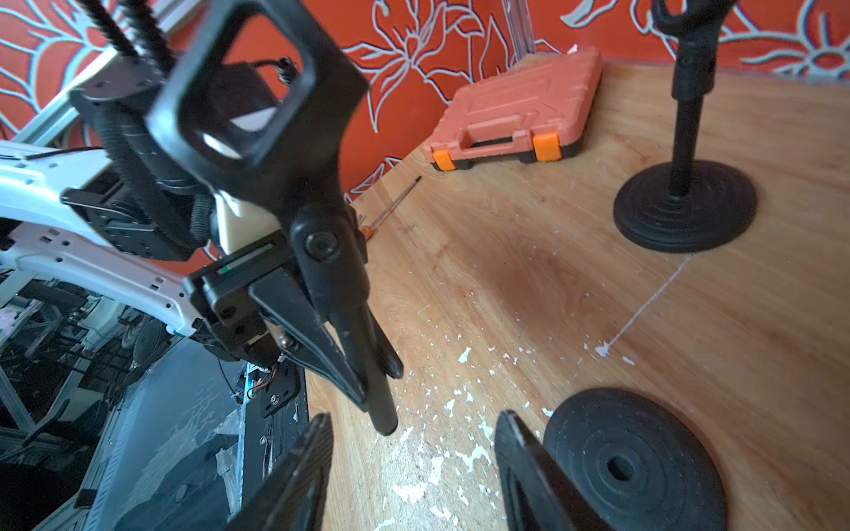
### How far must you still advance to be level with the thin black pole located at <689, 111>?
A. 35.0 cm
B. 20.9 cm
B

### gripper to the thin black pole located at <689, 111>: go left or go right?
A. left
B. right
B

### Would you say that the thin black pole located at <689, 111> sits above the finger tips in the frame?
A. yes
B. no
A

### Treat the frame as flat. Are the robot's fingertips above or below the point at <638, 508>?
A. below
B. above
B

